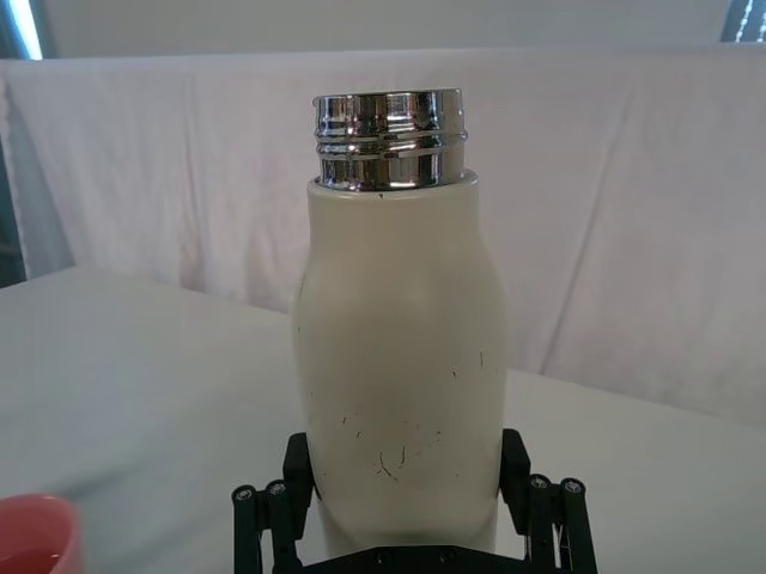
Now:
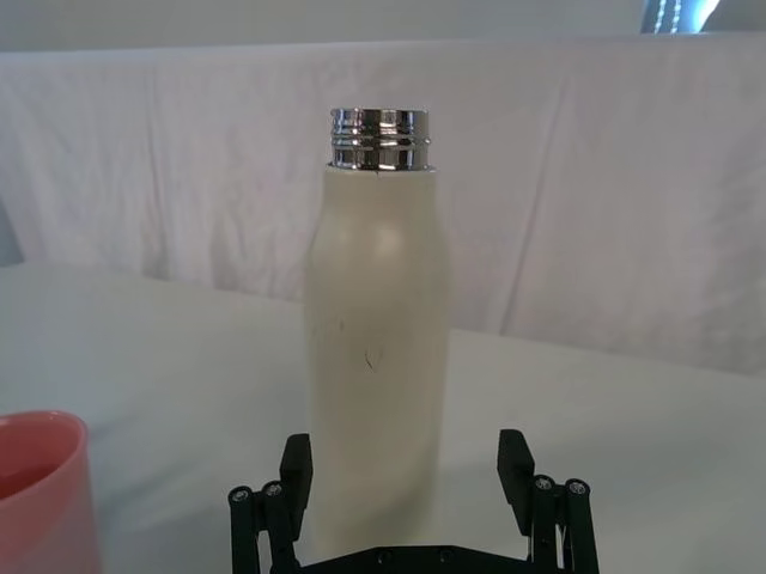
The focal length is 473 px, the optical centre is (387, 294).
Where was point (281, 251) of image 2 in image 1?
hidden
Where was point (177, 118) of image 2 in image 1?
[212, 127]
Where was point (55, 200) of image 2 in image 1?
[99, 205]
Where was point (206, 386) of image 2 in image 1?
[228, 424]
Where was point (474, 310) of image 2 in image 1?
[516, 338]
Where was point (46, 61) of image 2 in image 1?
[88, 69]
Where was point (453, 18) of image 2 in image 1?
[504, 13]
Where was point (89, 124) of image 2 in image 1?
[128, 132]
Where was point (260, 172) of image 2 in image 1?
[294, 184]
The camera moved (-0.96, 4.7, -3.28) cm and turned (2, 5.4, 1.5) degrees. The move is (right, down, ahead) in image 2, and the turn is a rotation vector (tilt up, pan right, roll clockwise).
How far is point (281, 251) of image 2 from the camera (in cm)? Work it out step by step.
Match in image 1: hidden, so can't triangulate
Estimated depth ≈ 65.7 cm
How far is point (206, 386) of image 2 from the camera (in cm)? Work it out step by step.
Match in image 1: (228, 424)
Lens distortion: small
Without the rotation = (228, 424) rotated by (-2, -5.4, -1.5) degrees = (178, 452)
Shift in y = 452 − 386 = 66 px
Pixels from centre = 452 − 294 = 158 px
Depth = (focal length × move down − pixels from centre × move ahead) / shift = (473 × 4.7 − 158 × (-3.28)) / 66 = (2223.1 − (-518.24)) / 66 = 2741.34 / 66 = 41.5 cm
